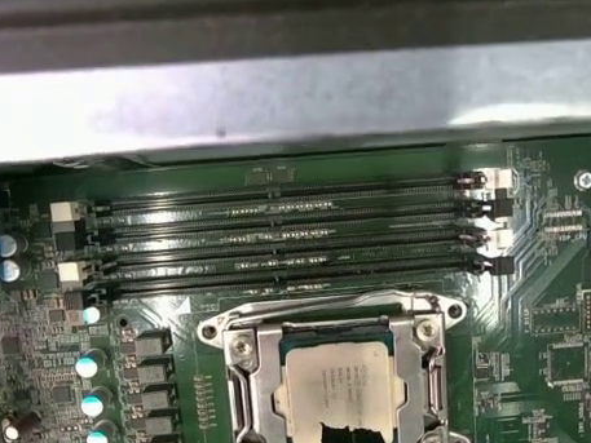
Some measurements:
Question: what depth is the spot at pixel (451, 388) at
a. 20.0 centimetres
b. 78.0 centimetres
c. 49.5 centimetres
d. 31.4 centimetres
Answer: a.

Question: what is distance of the spot at pixel (67, 382) to the camera
a. 19.9 centimetres
b. 32.8 centimetres
Answer: a.

Question: which is deeper the spot at pixel (514, 36) or the spot at pixel (339, 362)
a. the spot at pixel (339, 362)
b. the spot at pixel (514, 36)
Answer: a.

Question: Are the camera and the spot at pixel (395, 196) separated by more than 14 centimetres?
a. No
b. Yes
Answer: b.

Question: Which is nearest the camera out of the spot at pixel (507, 163) and the spot at pixel (516, 106)?
a. the spot at pixel (516, 106)
b. the spot at pixel (507, 163)
Answer: a.

